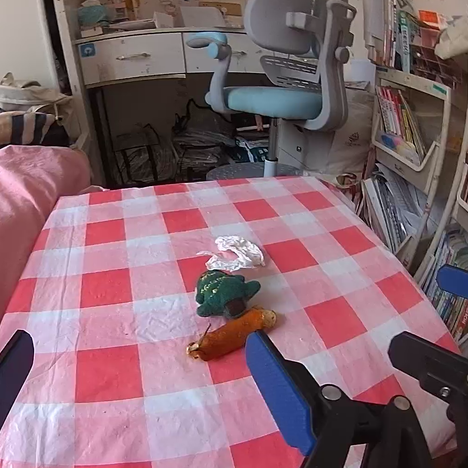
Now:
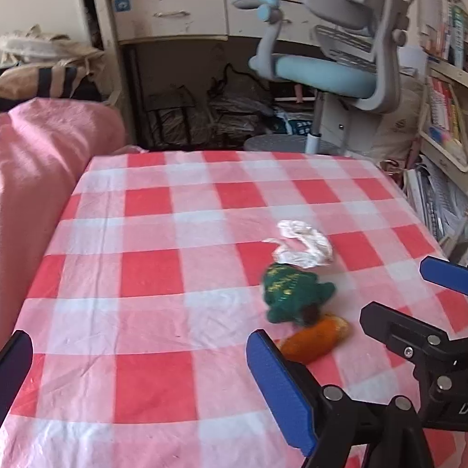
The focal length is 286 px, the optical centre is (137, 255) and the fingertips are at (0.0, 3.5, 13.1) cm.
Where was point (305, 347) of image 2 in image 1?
[233, 334]
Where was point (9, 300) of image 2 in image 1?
out of view
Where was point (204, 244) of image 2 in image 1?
[151, 262]
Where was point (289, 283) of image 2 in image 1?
[216, 284]
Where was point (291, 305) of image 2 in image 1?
[217, 301]
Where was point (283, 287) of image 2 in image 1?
[211, 288]
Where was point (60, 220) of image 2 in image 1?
[32, 251]
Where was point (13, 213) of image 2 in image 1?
out of view
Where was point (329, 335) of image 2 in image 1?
[256, 323]
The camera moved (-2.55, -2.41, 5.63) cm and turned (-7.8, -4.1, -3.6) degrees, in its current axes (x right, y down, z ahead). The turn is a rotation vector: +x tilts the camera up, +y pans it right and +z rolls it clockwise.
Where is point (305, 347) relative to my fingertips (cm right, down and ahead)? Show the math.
In image 1: (233, 334)
Lens distortion: too large to triangulate
Depth by eye: about 16.9 cm
Right of the camera: about 11.9 cm
Down from the camera: about 6.5 cm
From the fingertips = (right, down, depth) - fingertips = (11.9, 6.5, 16.9) - (0.0, 3.5, 13.1) = (11.9, 3.0, 3.8) cm
If I closed now, would that point be between the fingertips? no
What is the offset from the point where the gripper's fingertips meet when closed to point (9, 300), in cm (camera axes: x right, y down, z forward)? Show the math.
In image 1: out of view, so can't triangulate
Depth by eye: about 24.0 cm
Right of the camera: about -11.7 cm
Down from the camera: about 4.1 cm
From the fingertips = (right, down, depth) - fingertips = (-11.7, 4.1, 24.0) - (0.0, 3.5, 13.1) = (-11.7, 0.6, 10.9) cm
If I closed now, would that point be between the fingertips? no
